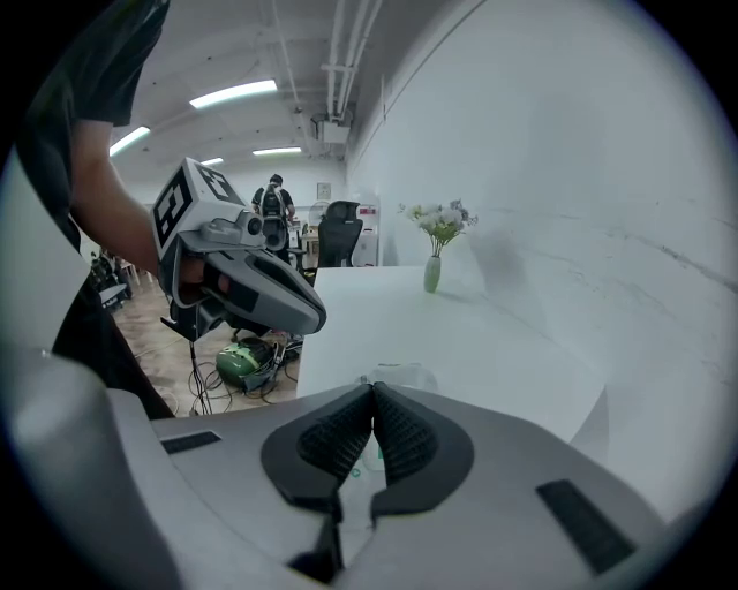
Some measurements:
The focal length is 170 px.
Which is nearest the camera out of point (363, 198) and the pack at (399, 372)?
Closer: the pack at (399, 372)

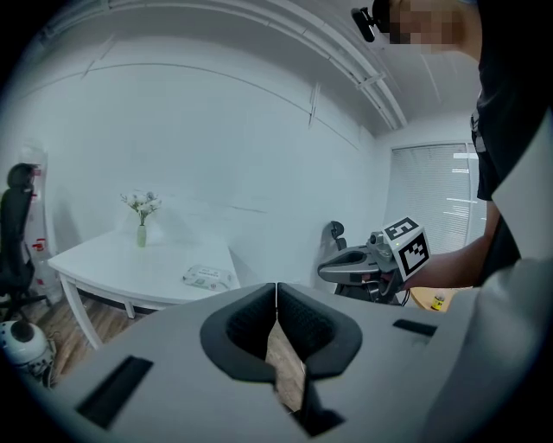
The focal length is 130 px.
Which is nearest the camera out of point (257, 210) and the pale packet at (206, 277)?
Closer: the pale packet at (206, 277)

